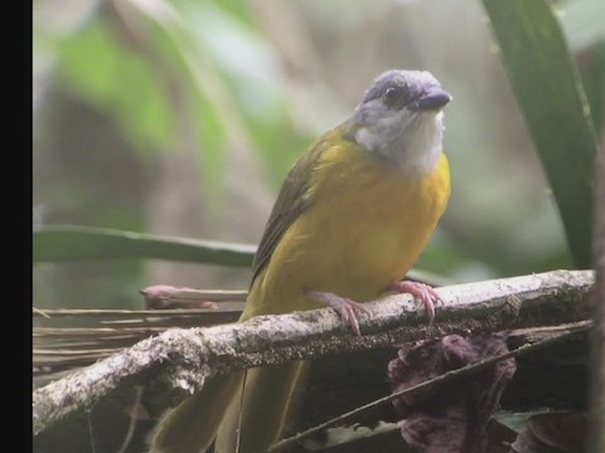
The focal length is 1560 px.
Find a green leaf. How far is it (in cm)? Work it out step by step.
Pixel: (132, 246)
Edges: (34, 240), (253, 253)
Size in pixels = √((253 − 34)² + (253 − 240)²) = 219 px
Actual size ≈ 8.6 cm
Distance from the camera = focal length × actual size ÷ size in pixels = 1560 × 8.6 ÷ 219 = 61.3 cm
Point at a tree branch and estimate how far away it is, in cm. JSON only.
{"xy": [330, 332], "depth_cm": 53.0}
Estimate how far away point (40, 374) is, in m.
0.564
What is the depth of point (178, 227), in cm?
75.7
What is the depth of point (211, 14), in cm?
65.8
